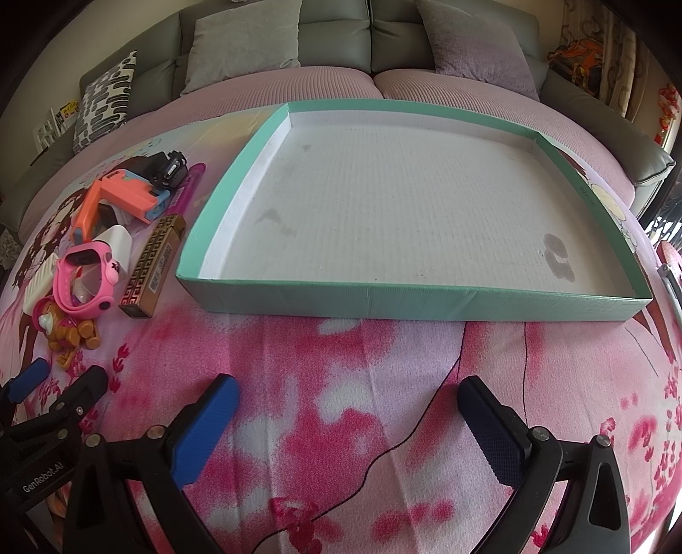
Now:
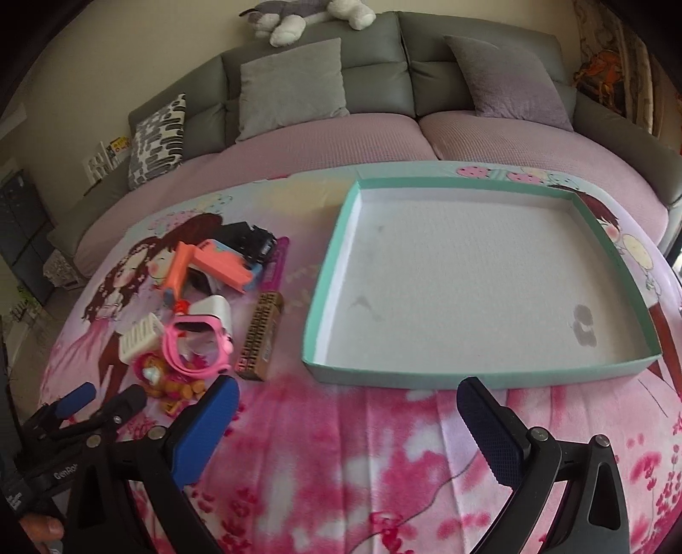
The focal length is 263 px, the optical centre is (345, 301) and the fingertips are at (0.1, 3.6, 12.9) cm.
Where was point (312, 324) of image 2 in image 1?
[198, 236]
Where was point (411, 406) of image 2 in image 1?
[325, 342]
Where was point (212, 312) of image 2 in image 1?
[105, 240]
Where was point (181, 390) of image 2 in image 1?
[67, 334]
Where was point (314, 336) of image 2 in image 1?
[202, 251]
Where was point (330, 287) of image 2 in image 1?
[233, 199]
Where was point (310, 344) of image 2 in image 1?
[193, 259]
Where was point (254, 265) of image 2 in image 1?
[161, 191]
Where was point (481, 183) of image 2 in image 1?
[431, 109]
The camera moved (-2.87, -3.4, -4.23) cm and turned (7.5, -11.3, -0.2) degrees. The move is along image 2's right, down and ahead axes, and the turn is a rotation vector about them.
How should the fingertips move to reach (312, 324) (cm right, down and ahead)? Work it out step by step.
Same point in image 1: (198, 236)
Lens distortion: too large to triangulate
Depth ≈ 18.0 cm
Right of the camera = (x - centre x) × depth / focal length = (312 - 345) × 18.0 / 263 = -2.3 cm
Down from the camera = (y - centre y) × depth / focal length = (324 - 301) × 18.0 / 263 = 1.6 cm
Offset = (right, down, depth) - fingertips = (-2.3, 1.6, 18.0) - (0.1, 3.6, 12.9) = (-2.4, -2.0, 5.1) cm
Between the fingers? no
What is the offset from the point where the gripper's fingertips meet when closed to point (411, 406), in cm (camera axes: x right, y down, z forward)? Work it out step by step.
Same point in image 1: (325, 342)
Lens distortion: too large to triangulate
Depth ≈ 15.6 cm
Right of the camera ≈ 4.3 cm
Down from the camera ≈ 6.8 cm
Offset = (right, down, depth) - fingertips = (4.3, 6.8, 15.6) - (0.1, 3.6, 12.9) = (4.2, 3.2, 2.7) cm
Between the fingers? no
